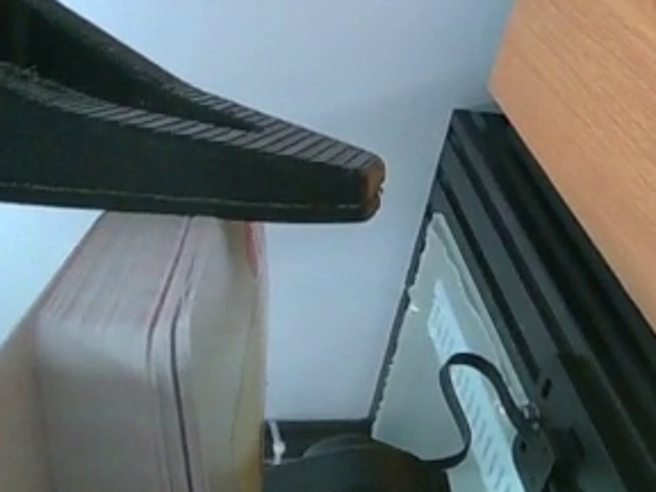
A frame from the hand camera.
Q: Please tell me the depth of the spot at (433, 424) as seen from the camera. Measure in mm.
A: 562 millimetres
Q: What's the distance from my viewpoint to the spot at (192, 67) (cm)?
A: 50.7 centimetres
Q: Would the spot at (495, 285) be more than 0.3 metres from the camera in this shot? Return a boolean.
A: true
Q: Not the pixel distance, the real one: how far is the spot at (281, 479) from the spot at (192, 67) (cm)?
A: 27.9 centimetres
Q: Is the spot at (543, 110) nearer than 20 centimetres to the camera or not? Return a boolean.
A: false
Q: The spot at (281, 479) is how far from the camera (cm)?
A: 30.2 centimetres
